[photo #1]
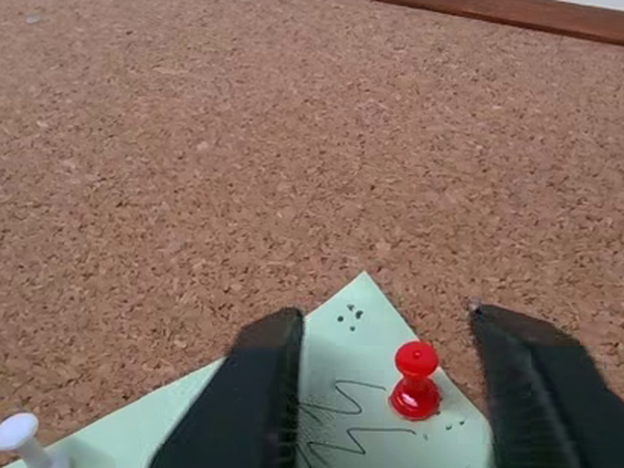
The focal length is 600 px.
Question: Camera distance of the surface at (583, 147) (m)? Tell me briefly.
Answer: About 0.147 meters.

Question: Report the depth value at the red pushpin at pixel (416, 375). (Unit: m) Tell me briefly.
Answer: The red pushpin at pixel (416, 375) sits about 0.092 meters away.

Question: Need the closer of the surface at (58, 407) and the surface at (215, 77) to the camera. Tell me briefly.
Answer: The surface at (58, 407).

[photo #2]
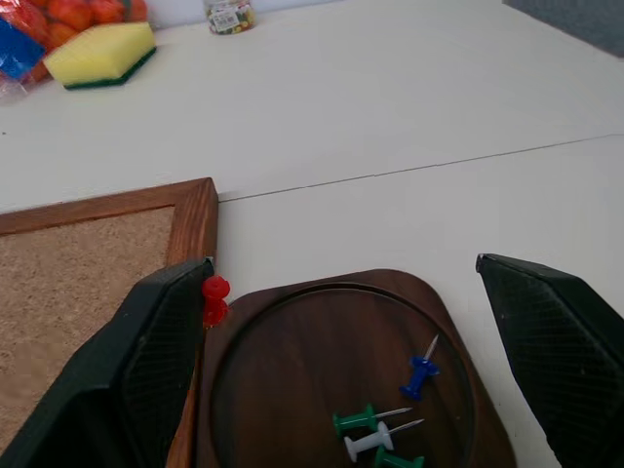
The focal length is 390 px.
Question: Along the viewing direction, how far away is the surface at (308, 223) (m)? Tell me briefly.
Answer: Looks like 0.194 meters.

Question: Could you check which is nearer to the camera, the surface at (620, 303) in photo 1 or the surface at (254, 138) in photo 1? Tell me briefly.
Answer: The surface at (620, 303) in photo 1 is nearer.

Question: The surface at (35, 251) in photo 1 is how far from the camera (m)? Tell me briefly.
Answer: 0.139 meters, roughly.

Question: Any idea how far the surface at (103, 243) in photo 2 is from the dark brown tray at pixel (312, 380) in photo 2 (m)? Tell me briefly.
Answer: Around 0.129 meters.

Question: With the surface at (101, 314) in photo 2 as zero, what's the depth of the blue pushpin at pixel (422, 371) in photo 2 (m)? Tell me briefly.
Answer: -0.030 meters, approximately.

